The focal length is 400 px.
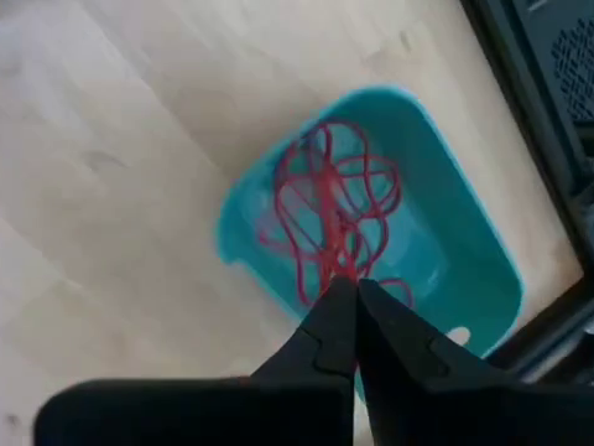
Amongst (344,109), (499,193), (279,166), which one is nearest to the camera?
(344,109)

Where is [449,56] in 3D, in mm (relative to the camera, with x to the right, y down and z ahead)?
(85, -93, 218)

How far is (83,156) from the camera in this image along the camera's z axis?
19.6 centimetres

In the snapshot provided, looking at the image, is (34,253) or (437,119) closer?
(34,253)

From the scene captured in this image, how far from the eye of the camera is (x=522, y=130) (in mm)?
237

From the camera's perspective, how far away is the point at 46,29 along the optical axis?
0.180 meters

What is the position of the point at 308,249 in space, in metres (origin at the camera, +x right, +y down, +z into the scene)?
(0.007, 0.015, 0.231)

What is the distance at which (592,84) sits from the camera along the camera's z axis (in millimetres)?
550

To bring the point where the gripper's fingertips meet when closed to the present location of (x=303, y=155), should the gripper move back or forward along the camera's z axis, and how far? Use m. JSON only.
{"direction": "forward", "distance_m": 0.106}

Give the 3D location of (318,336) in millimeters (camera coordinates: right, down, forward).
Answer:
(4, 20, 71)

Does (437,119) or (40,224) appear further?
(437,119)

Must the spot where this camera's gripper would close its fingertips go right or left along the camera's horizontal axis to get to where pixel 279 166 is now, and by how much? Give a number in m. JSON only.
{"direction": "left", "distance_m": 0.027}

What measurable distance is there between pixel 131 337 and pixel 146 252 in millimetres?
51

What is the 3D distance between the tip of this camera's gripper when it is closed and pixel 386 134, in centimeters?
11.8

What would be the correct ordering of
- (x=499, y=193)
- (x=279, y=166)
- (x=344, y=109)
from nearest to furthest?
(x=344, y=109), (x=279, y=166), (x=499, y=193)

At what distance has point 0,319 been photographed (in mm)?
210

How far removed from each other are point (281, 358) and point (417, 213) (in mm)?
188

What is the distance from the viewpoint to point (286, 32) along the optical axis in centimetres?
19.9

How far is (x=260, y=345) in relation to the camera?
9.57 inches

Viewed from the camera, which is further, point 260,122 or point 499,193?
point 499,193

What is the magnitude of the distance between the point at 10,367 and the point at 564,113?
1.098 ft

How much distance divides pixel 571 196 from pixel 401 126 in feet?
0.451

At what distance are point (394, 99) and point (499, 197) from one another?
12.9cm

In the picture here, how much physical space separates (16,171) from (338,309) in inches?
7.11

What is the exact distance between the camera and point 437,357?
0.208 feet

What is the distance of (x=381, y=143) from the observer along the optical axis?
0.214 meters

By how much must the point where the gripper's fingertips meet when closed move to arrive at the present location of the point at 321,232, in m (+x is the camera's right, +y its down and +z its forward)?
(-0.003, -0.014, 0.121)
